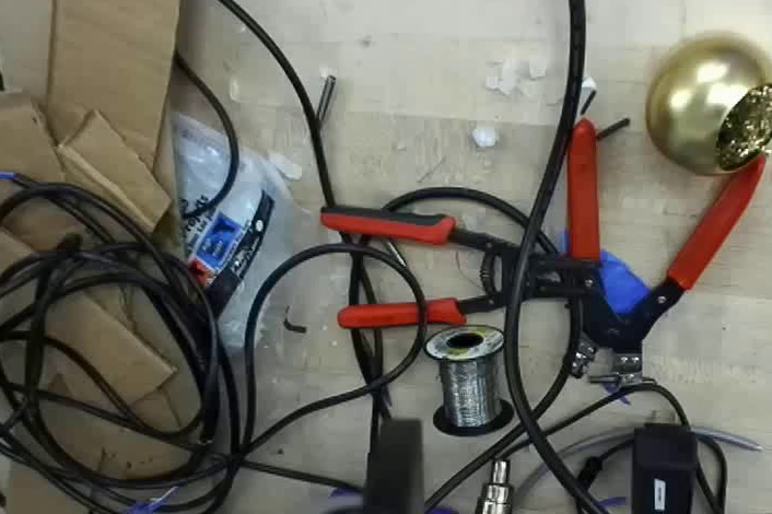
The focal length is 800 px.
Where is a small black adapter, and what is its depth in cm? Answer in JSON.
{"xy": [664, 468], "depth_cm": 48.9}
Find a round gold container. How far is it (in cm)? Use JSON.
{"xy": [699, 91], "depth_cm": 37.9}
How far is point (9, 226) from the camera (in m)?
0.510
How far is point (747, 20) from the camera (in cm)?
41.6
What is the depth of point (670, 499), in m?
0.510
